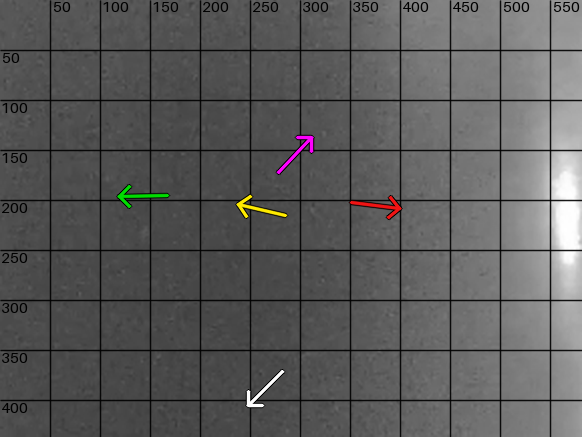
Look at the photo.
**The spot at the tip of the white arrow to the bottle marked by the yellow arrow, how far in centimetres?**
1.2

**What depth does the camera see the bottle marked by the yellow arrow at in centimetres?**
4.7

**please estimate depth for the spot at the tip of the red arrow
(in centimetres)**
4.8

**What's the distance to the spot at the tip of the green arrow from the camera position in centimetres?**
4.7

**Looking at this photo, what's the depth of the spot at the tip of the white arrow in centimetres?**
4.9

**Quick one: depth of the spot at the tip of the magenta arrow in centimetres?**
4.7

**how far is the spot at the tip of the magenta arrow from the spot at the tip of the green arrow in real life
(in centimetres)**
1.2

